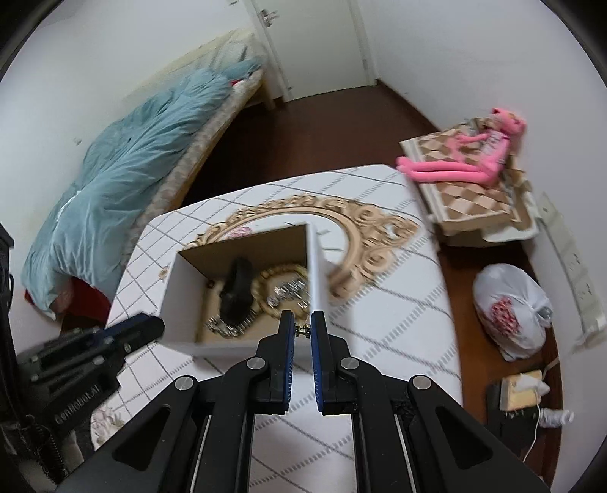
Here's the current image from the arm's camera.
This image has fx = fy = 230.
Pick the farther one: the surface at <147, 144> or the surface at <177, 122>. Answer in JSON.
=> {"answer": "surface at <177, 122>"}
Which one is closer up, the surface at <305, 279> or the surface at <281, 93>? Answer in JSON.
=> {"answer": "surface at <305, 279>"}
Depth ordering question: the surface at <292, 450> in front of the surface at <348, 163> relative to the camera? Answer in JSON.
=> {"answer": true}
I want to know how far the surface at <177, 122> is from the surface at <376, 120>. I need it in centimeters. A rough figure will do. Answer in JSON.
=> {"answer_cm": 124}
